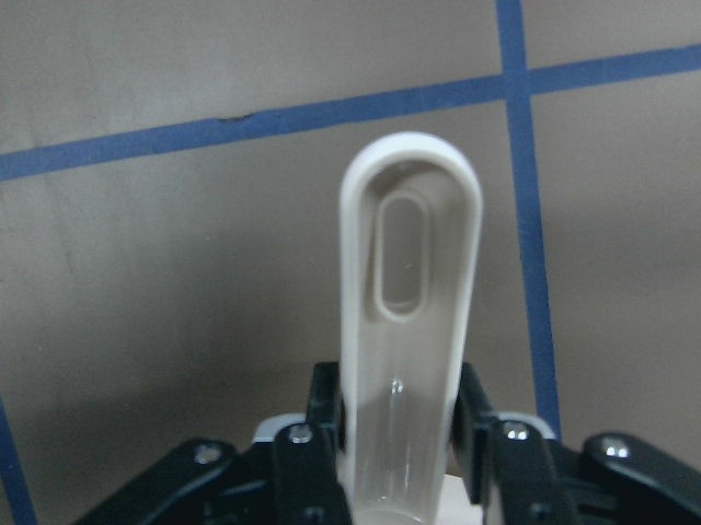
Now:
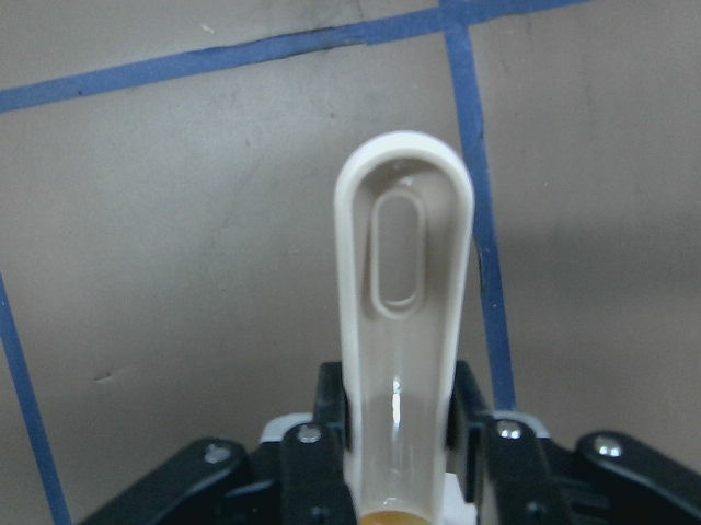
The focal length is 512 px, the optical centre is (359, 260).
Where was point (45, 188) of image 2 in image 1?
out of view
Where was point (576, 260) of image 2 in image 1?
[84, 421]
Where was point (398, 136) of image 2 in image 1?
moved
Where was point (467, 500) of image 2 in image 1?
moved
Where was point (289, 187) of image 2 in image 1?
out of view
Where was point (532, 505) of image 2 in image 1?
on the gripper
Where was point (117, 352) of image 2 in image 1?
out of view
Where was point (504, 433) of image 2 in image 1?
on the gripper
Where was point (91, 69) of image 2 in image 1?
out of view
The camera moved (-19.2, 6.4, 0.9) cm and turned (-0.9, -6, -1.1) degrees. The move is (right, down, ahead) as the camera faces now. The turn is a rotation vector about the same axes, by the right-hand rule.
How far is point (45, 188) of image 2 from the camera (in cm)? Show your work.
In image 1: out of view, so can't triangulate
Depth by eye ≈ 24.1 cm
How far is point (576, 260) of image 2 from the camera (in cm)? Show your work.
In image 1: (84, 421)
Lens distortion: small
Corrected for the turn = (84, 421) rotated by (0.9, 6, 1.1) degrees = (148, 400)
Parallax in x = 148 - 576 = -428 px
Pixels from centre = 148 - 359 = -211 px
Depth = (focal length · move right - pixels from centre · move ahead) / parallax = (512 · (-19.2) - (-211) · 0.9) / (-428) = (-9830.4 - (-189.9)) / (-428) = -9640.5 / (-428) = 22.5 cm
